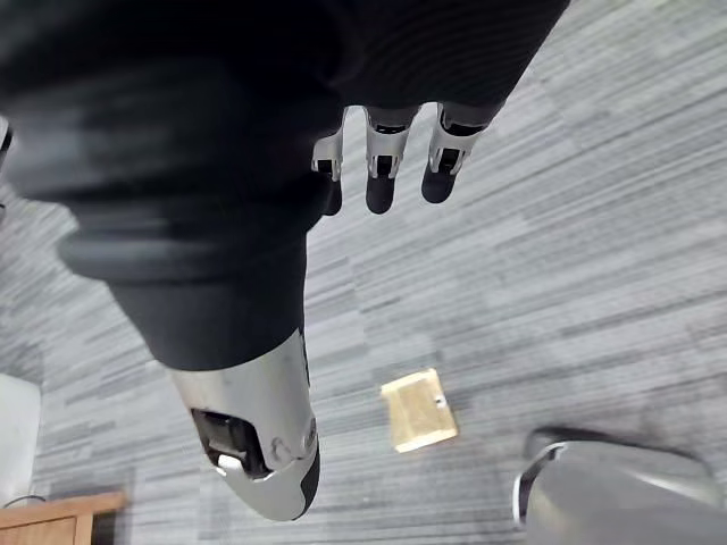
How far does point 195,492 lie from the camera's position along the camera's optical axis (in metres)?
0.882

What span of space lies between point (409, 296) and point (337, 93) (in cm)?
69.2

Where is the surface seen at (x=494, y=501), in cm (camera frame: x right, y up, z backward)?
(22.4, -34.3, -54.3)

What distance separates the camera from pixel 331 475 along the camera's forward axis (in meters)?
0.711

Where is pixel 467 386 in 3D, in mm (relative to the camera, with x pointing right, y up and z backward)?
(205, -182, -616)

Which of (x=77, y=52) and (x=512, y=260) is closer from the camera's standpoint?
(x=77, y=52)

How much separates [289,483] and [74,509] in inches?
43.71

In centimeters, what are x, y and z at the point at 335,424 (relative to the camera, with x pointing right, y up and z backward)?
(-3.8, -30.0, -74.0)

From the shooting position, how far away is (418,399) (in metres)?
0.657

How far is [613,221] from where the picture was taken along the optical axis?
1.889 ft

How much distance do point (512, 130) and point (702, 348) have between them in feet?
1.668

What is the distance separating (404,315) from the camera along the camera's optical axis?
725 millimetres

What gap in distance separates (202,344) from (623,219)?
0.708 meters

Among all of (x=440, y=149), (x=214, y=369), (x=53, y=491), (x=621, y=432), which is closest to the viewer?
(x=214, y=369)

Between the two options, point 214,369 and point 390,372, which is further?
point 390,372

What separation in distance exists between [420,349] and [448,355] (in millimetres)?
56

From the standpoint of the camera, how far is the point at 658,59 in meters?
0.613

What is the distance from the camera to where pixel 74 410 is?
1344 millimetres

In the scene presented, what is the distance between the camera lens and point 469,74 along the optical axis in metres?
0.062

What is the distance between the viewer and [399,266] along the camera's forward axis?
2.530 feet

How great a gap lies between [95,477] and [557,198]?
1.554m

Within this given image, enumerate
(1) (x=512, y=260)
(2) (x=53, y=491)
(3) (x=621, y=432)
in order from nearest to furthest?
1. (3) (x=621, y=432)
2. (1) (x=512, y=260)
3. (2) (x=53, y=491)

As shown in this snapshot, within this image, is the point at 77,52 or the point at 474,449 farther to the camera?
the point at 474,449
